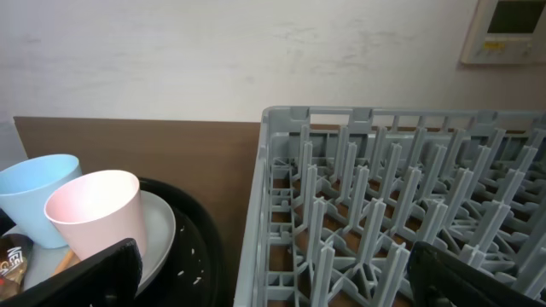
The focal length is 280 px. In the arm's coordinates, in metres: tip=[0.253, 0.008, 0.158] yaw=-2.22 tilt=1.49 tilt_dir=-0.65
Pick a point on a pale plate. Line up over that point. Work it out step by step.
Pale plate: pixel (158, 230)
Going straight down, the gripper lands: below the picture
Gap right in the picture: about -0.133 m
Gap up in the picture: about 0.172 m
Picture right, in the arm's axes = (cos(yaw), sin(yaw)) = (cos(-2.22), sin(-2.22)) = (-0.605, -0.797)
Picture up, in the arm's axes = (-sin(yaw), cos(yaw)) = (0.797, -0.605)
Move = gap right * picture right + gap up * picture up = -0.133 * (-0.605, -0.797) + 0.172 * (0.797, -0.605) = (0.218, 0.002) m
Target = tip + move = (0.253, 0.008) + (0.218, 0.002) = (0.471, 0.010) m
Distance to move = sqrt(0.218^2 + 0.002^2) = 0.218 m
Lined up already (within 0.02 m)? 0.218 >= 0.02, so no
